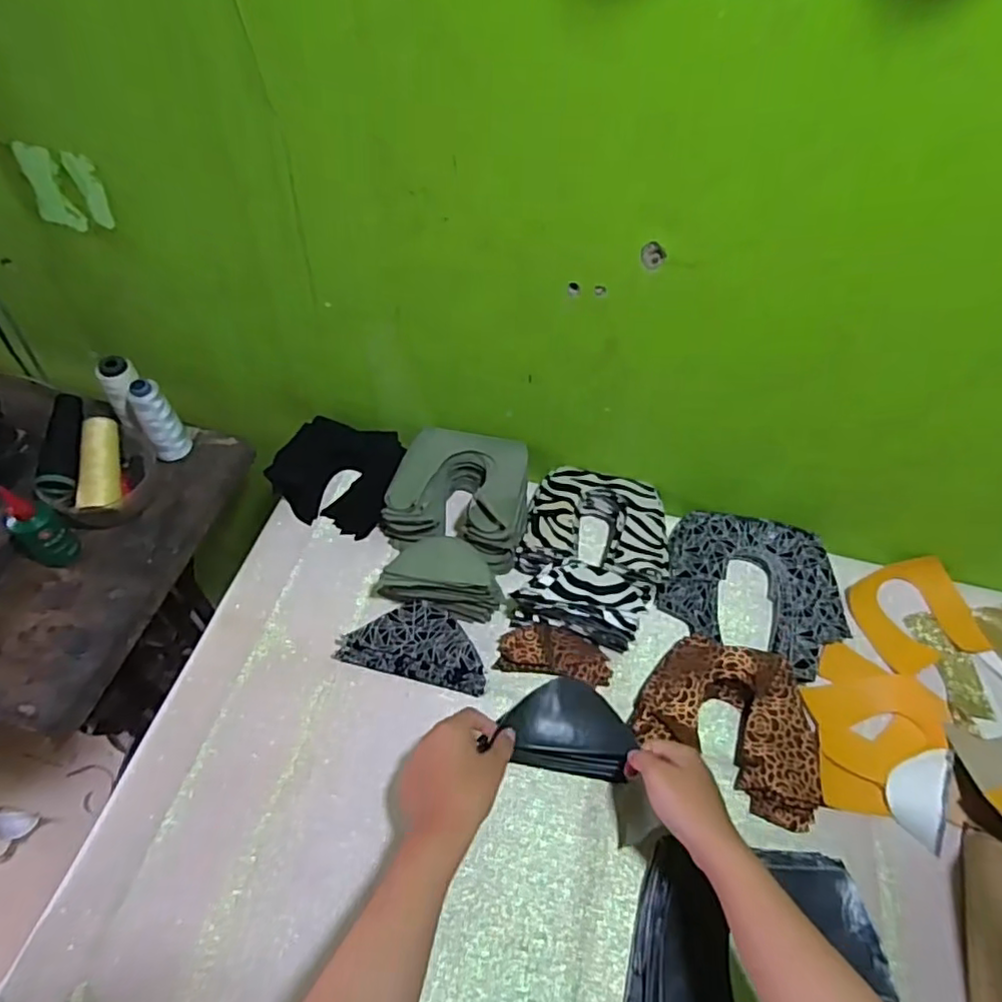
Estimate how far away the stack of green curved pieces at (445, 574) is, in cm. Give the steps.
Edge pixels: (384, 567), (503, 602)
Real span ≈ 13.3 cm
Span in pixels = sqrt((503 - 384)^2 + (602 - 567)^2) = 124 px
Focal length ≈ 630 px
Depth = focal length * real span / span in pixels = 630 * 13.3 / 124 = 67.6 cm
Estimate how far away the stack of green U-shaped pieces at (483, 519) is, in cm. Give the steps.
Edge pixels: (388, 486), (525, 525)
Real span ≈ 16.8 cm
Span in pixels = sqrt((525 - 388)^2 + (525 - 486)^2) = 142 px
Depth = focal length * real span / span in pixels = 630 * 16.8 / 142 = 74.5 cm
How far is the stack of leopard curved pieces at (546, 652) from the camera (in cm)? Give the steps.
Edge pixels: (498, 645), (610, 665)
Real span ≈ 11.9 cm
Span in pixels = sqrt((610 - 498)^2 + (665 - 645)^2) = 114 px
Depth = focal length * real span / span in pixels = 630 * 11.9 / 114 = 65.8 cm
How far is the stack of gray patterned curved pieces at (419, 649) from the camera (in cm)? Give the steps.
Edge pixels: (338, 642), (486, 681)
Real span ≈ 16.0 cm
Span in pixels = sqrt((486 - 338)^2 + (681 - 642)^2) = 153 px
Depth = focal length * real span / span in pixels = 630 * 16.0 / 153 = 65.9 cm
